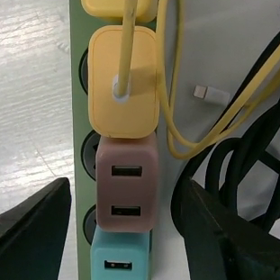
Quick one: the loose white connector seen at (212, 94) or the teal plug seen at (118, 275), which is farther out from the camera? The loose white connector, it's more distant.
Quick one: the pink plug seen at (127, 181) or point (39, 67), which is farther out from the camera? Point (39, 67), it's more distant.
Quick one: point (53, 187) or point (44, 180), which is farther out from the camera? Point (44, 180), it's more distant.
